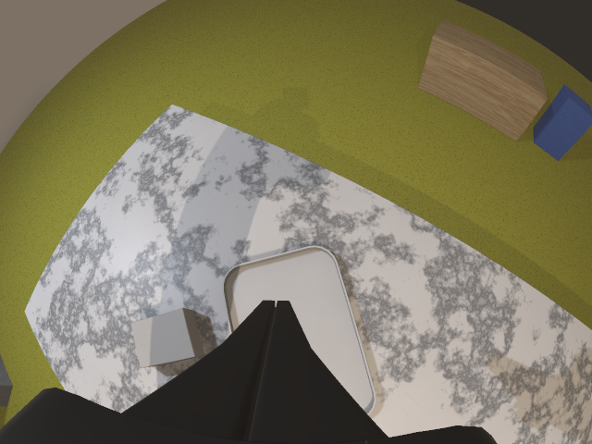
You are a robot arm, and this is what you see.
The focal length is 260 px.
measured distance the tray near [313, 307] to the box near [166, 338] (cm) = 21.8
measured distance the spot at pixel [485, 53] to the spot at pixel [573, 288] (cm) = 140.9
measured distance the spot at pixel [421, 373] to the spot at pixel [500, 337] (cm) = 15.5
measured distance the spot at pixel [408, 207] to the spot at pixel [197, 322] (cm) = 101.5
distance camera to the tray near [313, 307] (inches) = 14.1
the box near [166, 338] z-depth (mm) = 322
